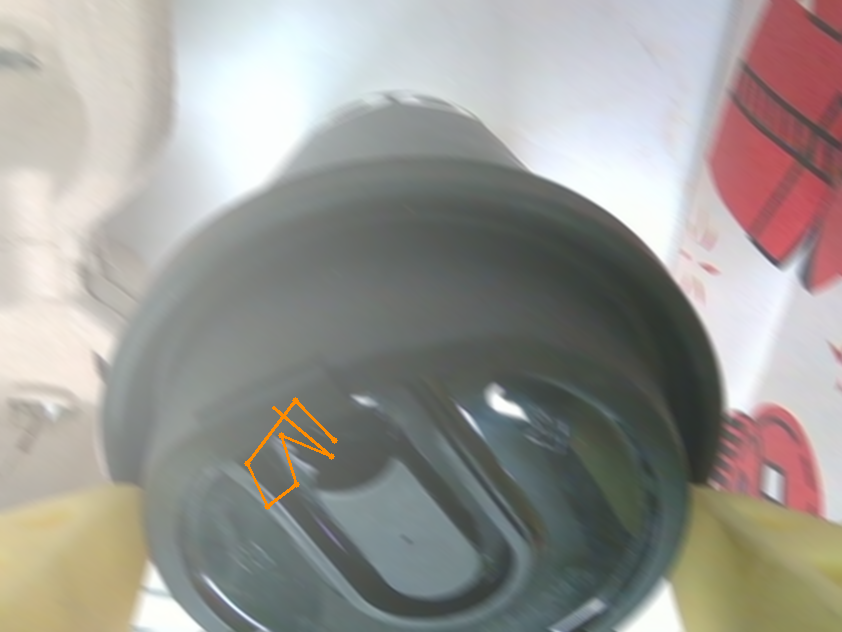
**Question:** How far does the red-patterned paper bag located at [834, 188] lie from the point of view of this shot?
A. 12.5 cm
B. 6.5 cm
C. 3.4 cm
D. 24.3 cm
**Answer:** A.

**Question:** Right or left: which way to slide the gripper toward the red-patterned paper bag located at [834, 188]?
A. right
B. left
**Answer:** A.

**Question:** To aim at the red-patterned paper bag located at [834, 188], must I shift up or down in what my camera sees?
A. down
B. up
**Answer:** B.

